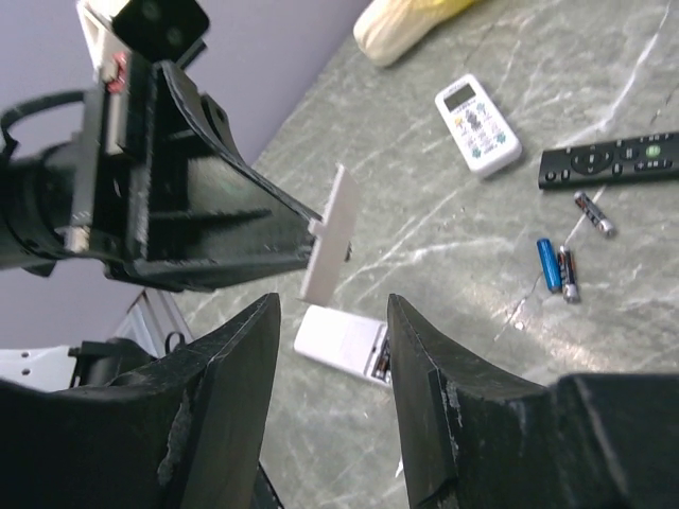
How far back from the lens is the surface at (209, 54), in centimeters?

63 centimeters

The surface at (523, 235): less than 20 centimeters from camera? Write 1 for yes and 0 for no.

0

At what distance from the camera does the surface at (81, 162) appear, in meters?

0.17 meters

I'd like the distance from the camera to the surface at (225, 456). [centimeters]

8 centimeters

